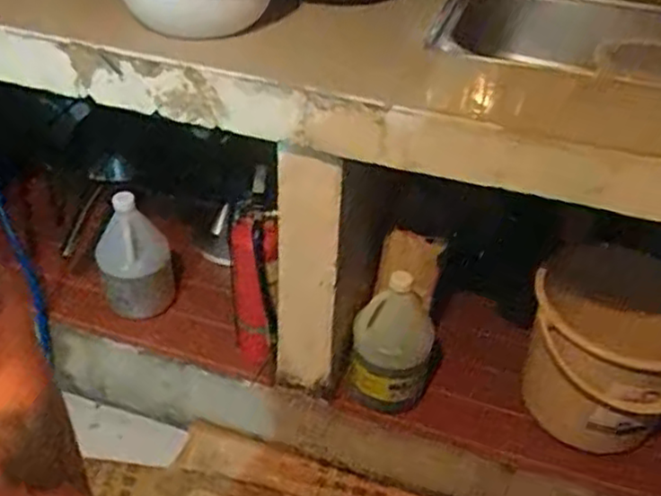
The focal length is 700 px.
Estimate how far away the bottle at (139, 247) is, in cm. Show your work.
Opposite edges: (116, 192), (149, 317)
True size ≈ 26.7 cm
Apparent size = sqrt((149 - 116)^2 + (317 - 192)^2) = 129 px
Depth = focal length * true size / apparent size = 700 * 26.7 / 129 = 144.9 cm
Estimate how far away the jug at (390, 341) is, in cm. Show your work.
Opposite edges: (401, 270), (383, 412)
True size ≈ 26.2 cm
Apparent size = sqrt((401 - 383)^2 + (412 - 270)^2) = 143 px
Depth = focal length * true size / apparent size = 700 * 26.2 / 143 = 128.3 cm
